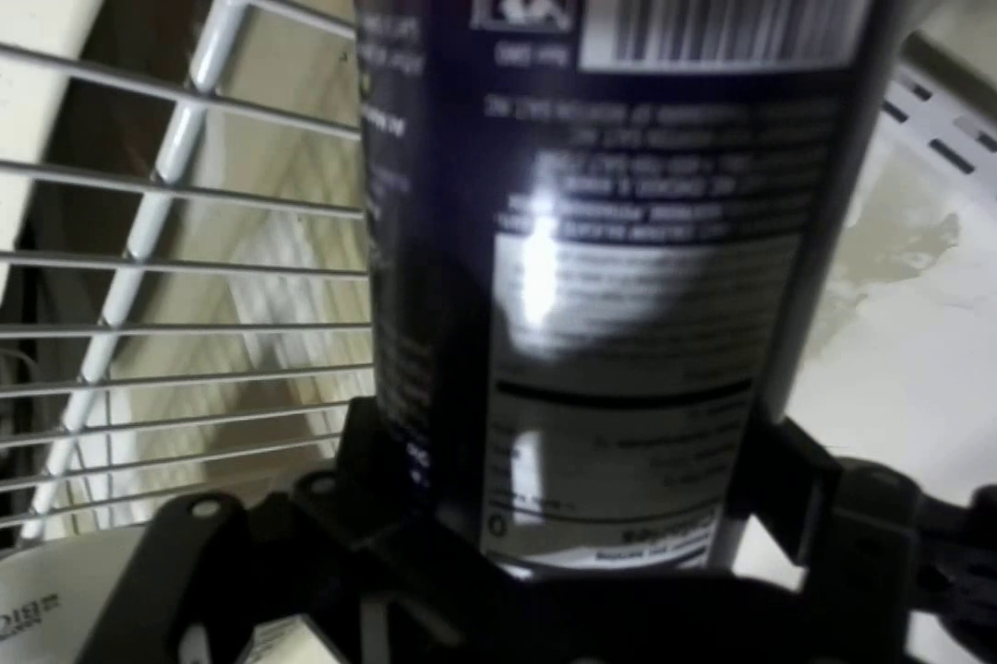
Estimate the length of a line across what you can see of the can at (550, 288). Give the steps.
Physical size ≈ 7.0 cm
Edge pixels: (372, 288), (820, 288)
Apparent size = 820 − 372 = 448 px
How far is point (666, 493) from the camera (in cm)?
11.0
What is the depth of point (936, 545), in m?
0.11
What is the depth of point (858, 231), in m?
0.28
